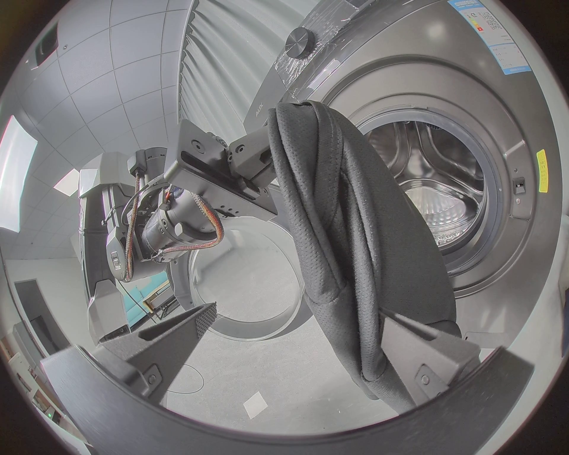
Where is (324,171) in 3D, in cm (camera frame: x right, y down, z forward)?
(1.9, -2.8, 7.3)

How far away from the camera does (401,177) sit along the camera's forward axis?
0.426 metres

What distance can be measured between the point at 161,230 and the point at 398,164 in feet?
1.940

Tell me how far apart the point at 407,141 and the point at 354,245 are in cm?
49.1

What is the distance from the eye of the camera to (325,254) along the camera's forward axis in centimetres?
7.3

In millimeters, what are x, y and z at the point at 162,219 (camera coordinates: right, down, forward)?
(-106, -7, 111)

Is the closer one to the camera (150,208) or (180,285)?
(150,208)

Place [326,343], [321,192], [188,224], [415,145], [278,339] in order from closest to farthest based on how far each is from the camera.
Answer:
[321,192], [188,224], [415,145], [326,343], [278,339]

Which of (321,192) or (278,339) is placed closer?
(321,192)

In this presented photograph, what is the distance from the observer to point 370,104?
0.176 meters

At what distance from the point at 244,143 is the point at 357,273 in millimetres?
105

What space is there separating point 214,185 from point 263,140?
0.042 meters

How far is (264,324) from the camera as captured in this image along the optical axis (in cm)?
37.5

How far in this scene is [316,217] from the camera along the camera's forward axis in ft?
0.235

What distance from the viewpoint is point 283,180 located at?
72 mm

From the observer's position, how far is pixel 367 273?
73 mm

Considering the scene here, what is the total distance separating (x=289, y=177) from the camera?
0.071 metres

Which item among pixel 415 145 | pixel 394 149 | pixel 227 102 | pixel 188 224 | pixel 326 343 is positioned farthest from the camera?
pixel 227 102

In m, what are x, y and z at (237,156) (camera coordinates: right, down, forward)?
(-0.031, -0.047, 0.093)

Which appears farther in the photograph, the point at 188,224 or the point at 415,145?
the point at 415,145

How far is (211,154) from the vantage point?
0.089m

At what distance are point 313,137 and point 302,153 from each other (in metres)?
0.014

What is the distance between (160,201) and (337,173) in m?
0.129
